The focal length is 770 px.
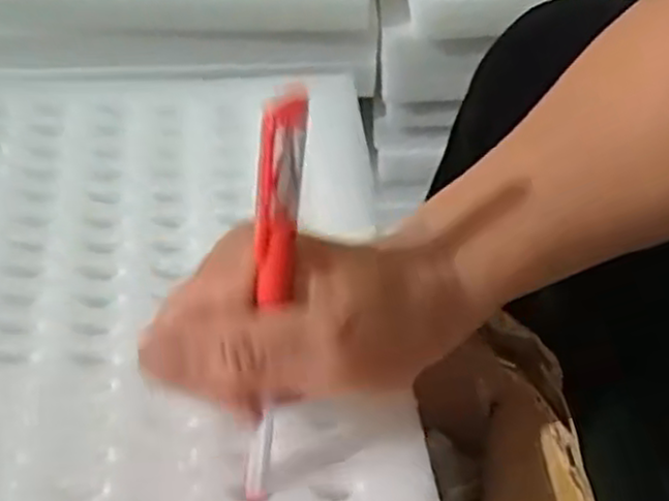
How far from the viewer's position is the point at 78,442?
0.274 meters

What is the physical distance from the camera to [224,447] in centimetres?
28.5

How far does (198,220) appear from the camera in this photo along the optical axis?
35.4 centimetres

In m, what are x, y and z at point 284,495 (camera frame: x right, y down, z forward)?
(-0.018, 0.087, 0.274)

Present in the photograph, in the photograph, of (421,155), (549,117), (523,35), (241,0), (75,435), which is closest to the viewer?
(75,435)

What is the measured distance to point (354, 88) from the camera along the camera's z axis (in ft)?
1.943

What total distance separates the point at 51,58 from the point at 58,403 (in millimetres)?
354

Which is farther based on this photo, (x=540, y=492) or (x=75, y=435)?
(x=540, y=492)

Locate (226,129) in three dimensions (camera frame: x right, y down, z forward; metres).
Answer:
(-0.055, -0.062, 0.393)

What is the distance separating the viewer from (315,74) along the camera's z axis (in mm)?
580

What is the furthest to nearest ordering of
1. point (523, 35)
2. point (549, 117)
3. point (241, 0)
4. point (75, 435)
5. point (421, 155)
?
point (421, 155), point (241, 0), point (523, 35), point (549, 117), point (75, 435)

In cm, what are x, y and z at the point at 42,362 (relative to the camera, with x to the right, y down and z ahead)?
(-11.3, 4.3, 29.8)

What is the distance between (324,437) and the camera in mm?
290

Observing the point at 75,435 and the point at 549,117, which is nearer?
the point at 75,435

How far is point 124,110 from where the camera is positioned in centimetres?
39.3

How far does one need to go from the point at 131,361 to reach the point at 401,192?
0.416m

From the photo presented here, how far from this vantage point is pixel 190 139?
38.9cm

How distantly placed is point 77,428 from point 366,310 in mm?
117

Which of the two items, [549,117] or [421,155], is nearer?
[549,117]

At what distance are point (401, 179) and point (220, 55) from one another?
19.7cm

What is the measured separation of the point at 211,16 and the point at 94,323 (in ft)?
0.970

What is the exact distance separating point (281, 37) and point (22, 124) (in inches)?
8.92

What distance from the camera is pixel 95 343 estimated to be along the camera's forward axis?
30.8cm
